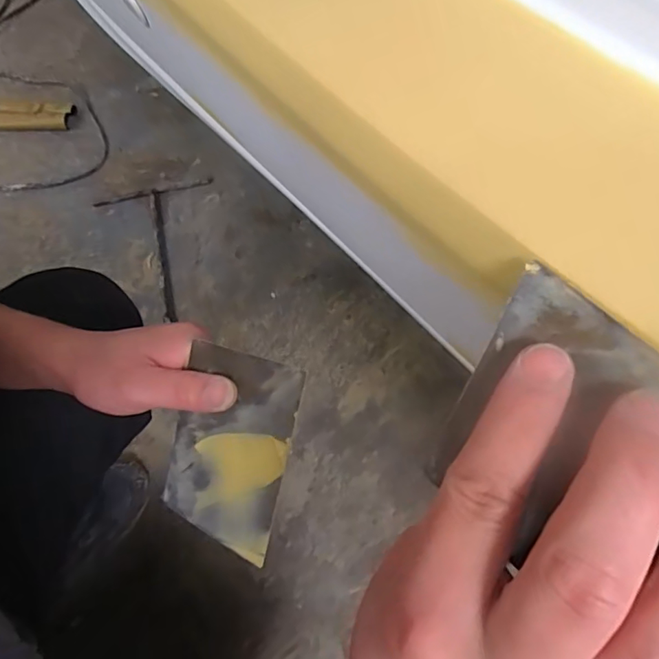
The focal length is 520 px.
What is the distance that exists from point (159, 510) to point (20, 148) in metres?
0.73

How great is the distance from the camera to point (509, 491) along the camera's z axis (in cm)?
14.5

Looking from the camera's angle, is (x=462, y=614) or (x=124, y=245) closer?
(x=462, y=614)

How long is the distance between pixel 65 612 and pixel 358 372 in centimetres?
47.9

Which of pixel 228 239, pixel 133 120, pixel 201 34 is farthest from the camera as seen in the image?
pixel 133 120

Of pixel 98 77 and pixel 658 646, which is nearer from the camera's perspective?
pixel 658 646

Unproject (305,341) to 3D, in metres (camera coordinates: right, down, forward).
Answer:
(-0.037, 0.018, 0.795)

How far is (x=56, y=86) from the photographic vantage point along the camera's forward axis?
40.39 inches

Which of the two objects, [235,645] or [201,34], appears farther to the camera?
[235,645]

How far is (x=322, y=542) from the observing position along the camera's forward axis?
0.68m

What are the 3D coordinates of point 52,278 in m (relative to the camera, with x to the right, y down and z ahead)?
(-0.238, -0.044, 0.449)

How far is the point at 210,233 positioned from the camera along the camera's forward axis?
87.8 centimetres

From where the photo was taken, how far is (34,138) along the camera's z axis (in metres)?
0.98

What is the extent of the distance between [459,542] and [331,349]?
0.64 m

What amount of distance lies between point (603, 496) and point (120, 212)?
0.92 m

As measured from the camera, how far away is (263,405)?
31.6 cm

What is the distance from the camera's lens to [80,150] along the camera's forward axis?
3.169ft

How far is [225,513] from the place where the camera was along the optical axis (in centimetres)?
33.4

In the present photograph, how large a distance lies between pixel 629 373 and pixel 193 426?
0.25 metres

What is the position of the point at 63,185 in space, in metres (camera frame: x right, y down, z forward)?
(-0.473, -0.257, 0.926)

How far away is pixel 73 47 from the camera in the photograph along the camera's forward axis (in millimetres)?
1059

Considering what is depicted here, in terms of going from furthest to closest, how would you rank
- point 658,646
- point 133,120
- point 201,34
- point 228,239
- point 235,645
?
point 133,120, point 228,239, point 235,645, point 201,34, point 658,646

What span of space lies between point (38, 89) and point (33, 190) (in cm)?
26.1
